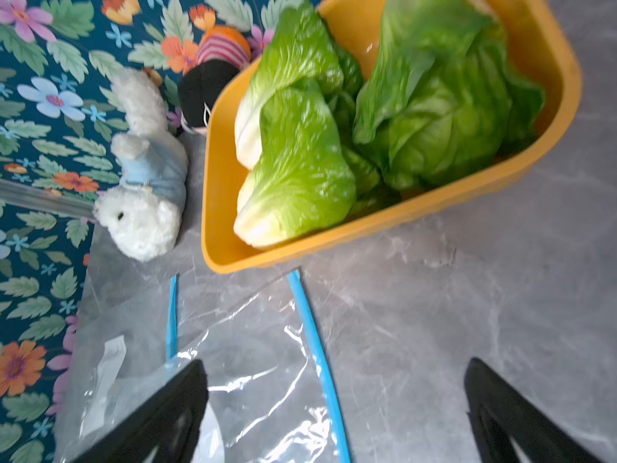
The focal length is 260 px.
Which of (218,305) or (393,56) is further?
(218,305)

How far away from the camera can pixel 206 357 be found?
1.252ft

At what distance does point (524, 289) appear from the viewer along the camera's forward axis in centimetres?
18.2

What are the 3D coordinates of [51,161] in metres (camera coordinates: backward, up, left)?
(-0.654, 0.154, 0.598)

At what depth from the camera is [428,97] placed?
15.7 cm

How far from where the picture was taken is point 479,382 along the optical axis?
79 millimetres

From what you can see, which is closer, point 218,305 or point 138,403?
point 218,305

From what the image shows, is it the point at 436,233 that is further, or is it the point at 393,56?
the point at 436,233

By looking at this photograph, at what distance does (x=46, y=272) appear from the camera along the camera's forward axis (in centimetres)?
73.9

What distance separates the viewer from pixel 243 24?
414 mm

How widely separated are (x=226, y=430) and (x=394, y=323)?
24.9 cm

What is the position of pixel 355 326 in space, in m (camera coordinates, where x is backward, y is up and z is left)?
(-0.257, -0.088, -0.048)

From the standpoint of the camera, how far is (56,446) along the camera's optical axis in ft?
2.004

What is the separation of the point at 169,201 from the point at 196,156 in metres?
0.129

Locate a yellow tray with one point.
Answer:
(387, 224)

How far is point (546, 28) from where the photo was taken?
146 mm

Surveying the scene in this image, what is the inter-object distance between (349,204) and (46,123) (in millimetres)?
690

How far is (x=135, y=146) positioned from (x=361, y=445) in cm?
44.8
